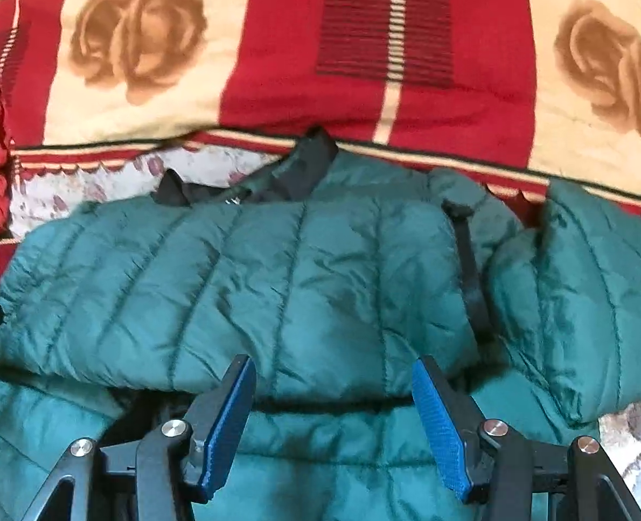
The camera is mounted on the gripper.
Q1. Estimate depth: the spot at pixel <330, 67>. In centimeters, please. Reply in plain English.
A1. Seen from the camera, the spot at pixel <330, 67> lies at a depth of 25.2 cm.

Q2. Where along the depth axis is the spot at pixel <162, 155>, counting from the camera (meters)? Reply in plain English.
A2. The distance from the camera to the spot at pixel <162, 155> is 0.301 m.

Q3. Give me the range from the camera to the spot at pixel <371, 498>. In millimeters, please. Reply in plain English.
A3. In this image, the depth of the spot at pixel <371, 498> is roughly 107 mm.

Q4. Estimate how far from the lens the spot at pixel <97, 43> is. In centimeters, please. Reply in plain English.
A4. The camera sees the spot at pixel <97, 43> at a depth of 26.1 cm.

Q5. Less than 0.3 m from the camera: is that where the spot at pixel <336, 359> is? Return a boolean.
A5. True

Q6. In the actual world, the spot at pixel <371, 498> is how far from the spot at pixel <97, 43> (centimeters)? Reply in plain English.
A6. Straight-line distance, the spot at pixel <371, 498> to the spot at pixel <97, 43>: 47.5 cm.

